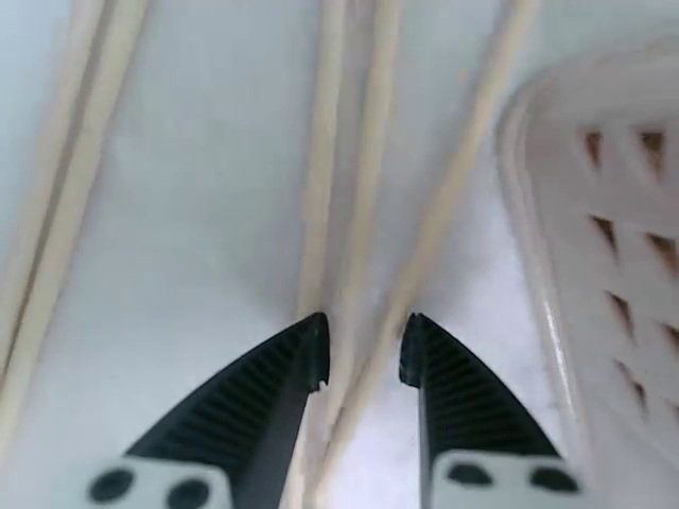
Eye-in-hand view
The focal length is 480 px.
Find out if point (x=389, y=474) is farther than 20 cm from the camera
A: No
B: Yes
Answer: A
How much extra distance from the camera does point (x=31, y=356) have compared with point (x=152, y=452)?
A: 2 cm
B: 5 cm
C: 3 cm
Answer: B
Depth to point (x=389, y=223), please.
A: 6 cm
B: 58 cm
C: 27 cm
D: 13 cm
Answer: D
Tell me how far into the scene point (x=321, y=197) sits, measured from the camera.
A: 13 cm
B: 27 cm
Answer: A
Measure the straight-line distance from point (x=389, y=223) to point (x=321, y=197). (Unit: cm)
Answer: 2 cm.
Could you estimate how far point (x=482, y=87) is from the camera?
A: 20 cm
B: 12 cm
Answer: B
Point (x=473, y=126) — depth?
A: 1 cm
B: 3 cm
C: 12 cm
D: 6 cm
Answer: C
